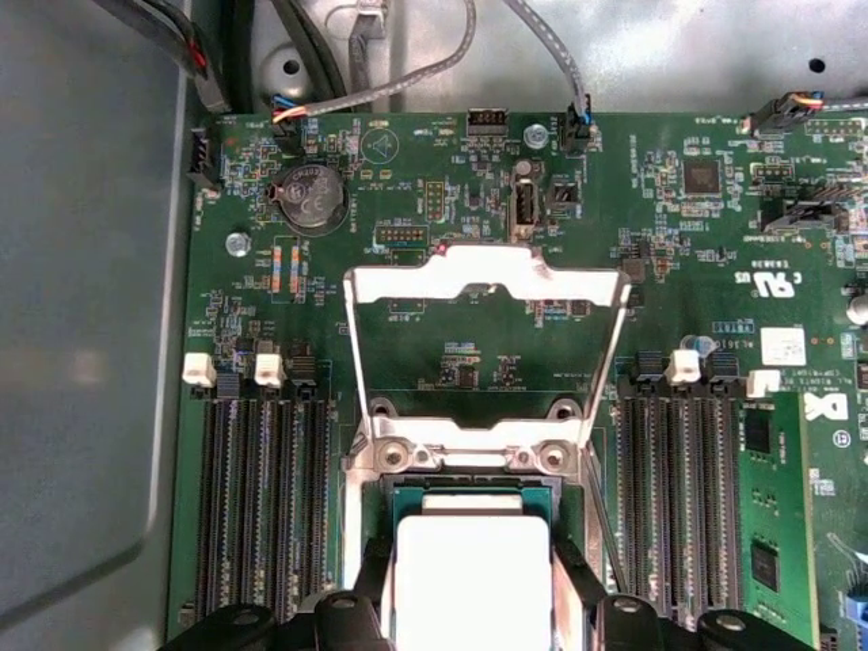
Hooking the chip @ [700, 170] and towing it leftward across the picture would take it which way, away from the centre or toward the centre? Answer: Toward the centre
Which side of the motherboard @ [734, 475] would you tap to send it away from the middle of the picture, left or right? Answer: Left
